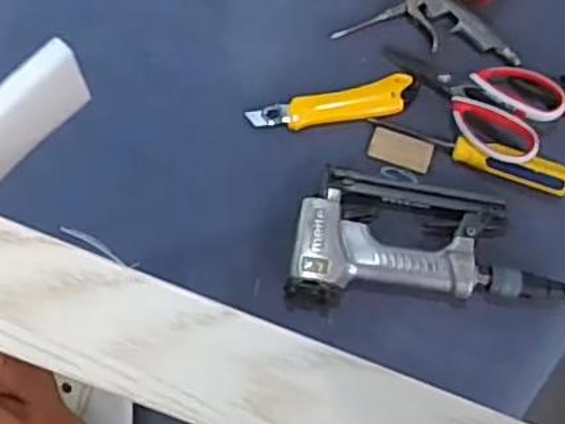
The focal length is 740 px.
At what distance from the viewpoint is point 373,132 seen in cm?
76.5

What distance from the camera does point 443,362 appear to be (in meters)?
0.714

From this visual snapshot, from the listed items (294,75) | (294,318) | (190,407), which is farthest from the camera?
(294,75)

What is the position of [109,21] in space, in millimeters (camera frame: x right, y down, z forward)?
(-191, -210, 808)

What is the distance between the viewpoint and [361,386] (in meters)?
0.238

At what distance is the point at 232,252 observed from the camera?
0.747 metres

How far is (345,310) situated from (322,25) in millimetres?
312

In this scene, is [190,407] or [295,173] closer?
[190,407]

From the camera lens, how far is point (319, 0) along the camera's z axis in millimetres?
808

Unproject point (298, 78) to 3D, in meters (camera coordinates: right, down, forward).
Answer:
(0.017, -0.144, 0.789)

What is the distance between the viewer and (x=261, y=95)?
2.566 feet

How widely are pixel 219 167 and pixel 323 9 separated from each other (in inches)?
8.34

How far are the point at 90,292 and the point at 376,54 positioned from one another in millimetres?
608

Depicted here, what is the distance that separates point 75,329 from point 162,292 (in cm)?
3.0

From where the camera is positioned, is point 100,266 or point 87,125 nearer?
point 100,266

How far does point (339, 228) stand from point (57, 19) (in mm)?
394

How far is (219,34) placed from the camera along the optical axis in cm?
79.8

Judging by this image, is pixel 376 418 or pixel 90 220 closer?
pixel 376 418

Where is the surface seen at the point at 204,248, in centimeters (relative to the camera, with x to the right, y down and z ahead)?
(-8.0, 3.7, 75.5)

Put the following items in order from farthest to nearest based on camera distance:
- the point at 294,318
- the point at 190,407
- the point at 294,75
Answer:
the point at 294,75, the point at 294,318, the point at 190,407

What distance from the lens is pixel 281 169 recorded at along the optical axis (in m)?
0.752

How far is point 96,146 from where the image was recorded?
0.791 meters

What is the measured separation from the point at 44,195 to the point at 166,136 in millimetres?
144
